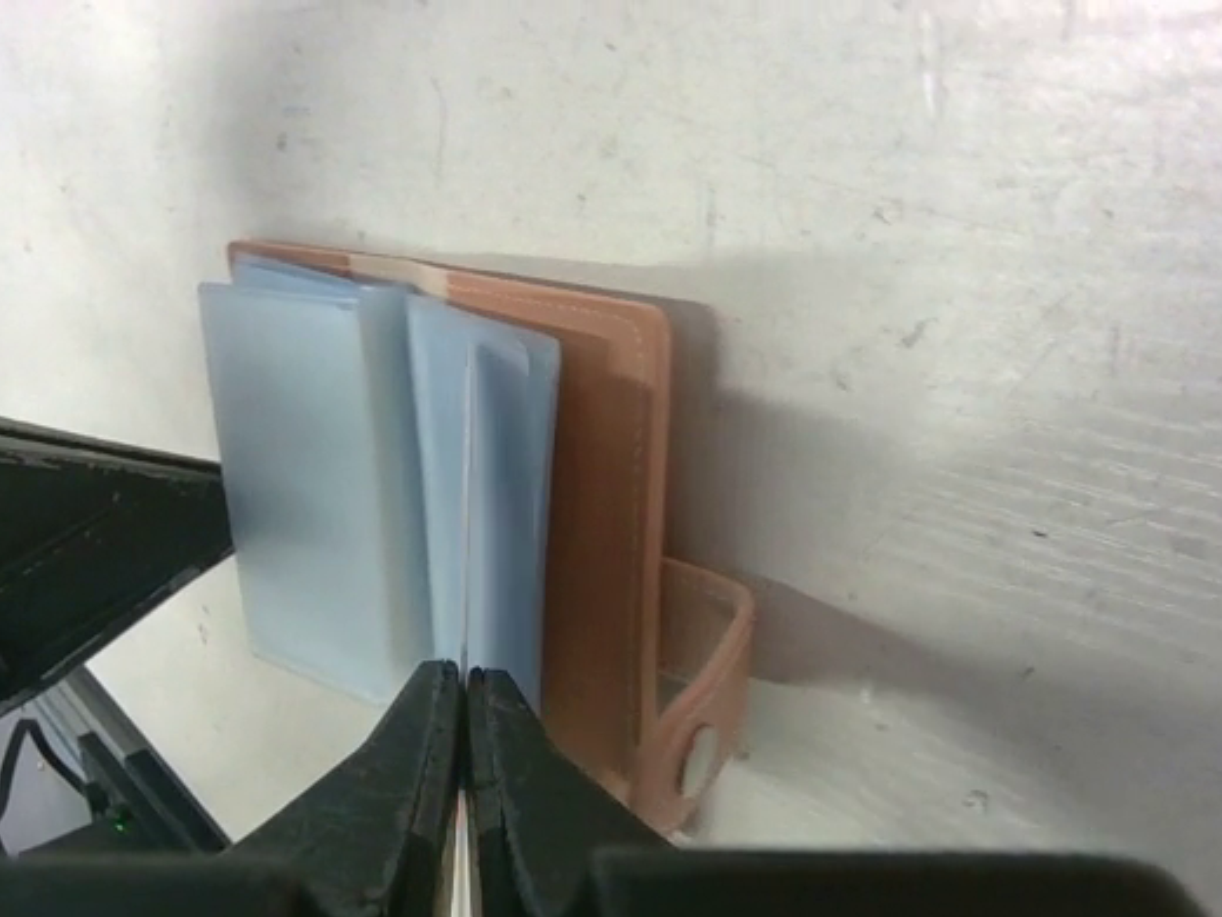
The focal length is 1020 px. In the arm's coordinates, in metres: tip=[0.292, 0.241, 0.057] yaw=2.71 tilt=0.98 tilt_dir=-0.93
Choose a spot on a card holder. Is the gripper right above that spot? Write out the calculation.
Card holder: pixel (623, 593)
Spot straight below the gripper: (657, 605)
Offset right in the image: about -0.007 m
Offset up in the image: about 0.000 m
Image right, in the arm's axes = (cos(yaw), sin(yaw)) = (cos(2.71), sin(2.71)) = (-0.908, 0.418)
Image up, in the arm's axes = (-sin(yaw), cos(yaw)) = (-0.418, -0.908)
Move = offset right * image right + offset up * image up = -0.007 * (-0.908, 0.418) + 0.000 * (-0.418, -0.908) = (0.006, -0.003) m
Target = tip + move = (0.292, 0.241) + (0.006, -0.003) = (0.298, 0.238) m
Distance to move = sqrt(0.006^2 + (-0.003)^2) = 0.007 m
Lined up (within 0.02 m)? 0.007 < 0.02, so yes
